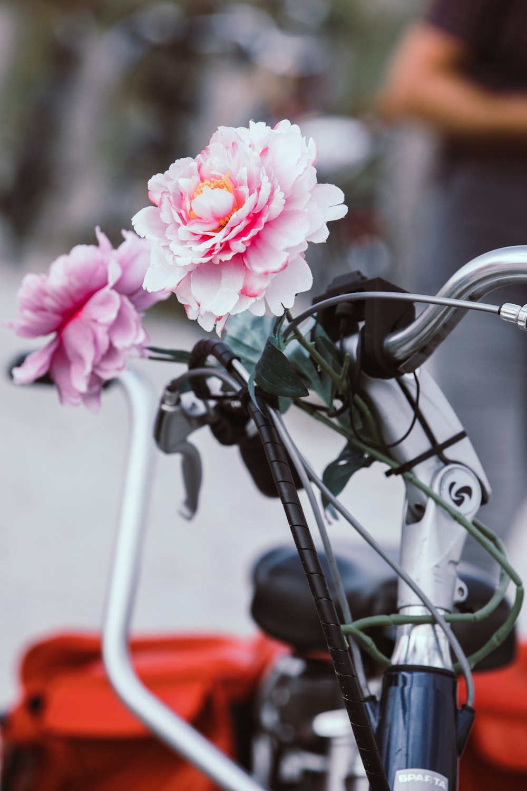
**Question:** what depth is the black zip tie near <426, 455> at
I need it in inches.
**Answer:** 34.3in

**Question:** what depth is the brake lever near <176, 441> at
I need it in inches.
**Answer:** 38.0in

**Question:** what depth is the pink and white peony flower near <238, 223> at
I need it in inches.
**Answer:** 29.7in

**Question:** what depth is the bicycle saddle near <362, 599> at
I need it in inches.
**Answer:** 46.6in

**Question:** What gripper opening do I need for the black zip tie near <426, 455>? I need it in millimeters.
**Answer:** 4mm

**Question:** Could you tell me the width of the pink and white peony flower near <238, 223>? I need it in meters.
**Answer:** 0.107m

